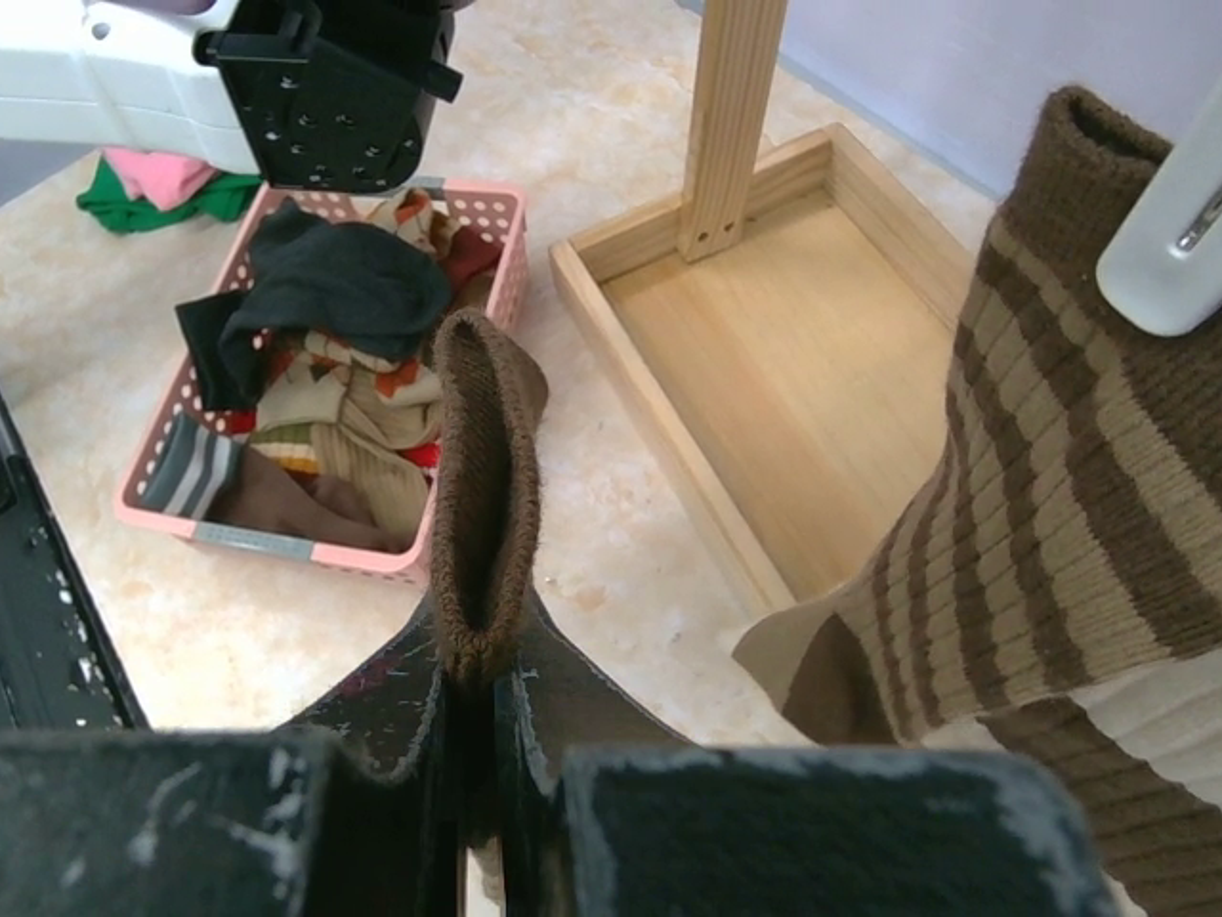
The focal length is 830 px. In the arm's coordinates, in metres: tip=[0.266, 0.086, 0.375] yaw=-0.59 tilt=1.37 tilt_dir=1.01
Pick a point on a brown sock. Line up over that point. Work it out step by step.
Brown sock: at (487, 486)
Going straight down, the gripper lands at: (486, 578)
Error right in the picture ~ 0.007 m
Error up in the picture ~ -0.003 m
Picture right, in the arm's axes = (cos(yaw), sin(yaw)) = (cos(-0.59), sin(-0.59)) = (0.831, -0.556)
Picture up, in the arm's axes = (-sin(yaw), cos(yaw)) = (0.556, 0.831)
Move = error right * picture right + error up * picture up = 0.007 * (0.831, -0.556) + (-0.003) * (0.556, 0.831) = (0.004, -0.006) m
Goal = tip + move = (0.266, 0.086) + (0.004, -0.006) = (0.270, 0.080) m
Length of the move = sqrt(0.004**2 + (-0.006)**2) = 0.007 m
Already lined up (within 0.02 m)? 0.007 < 0.02, so yes
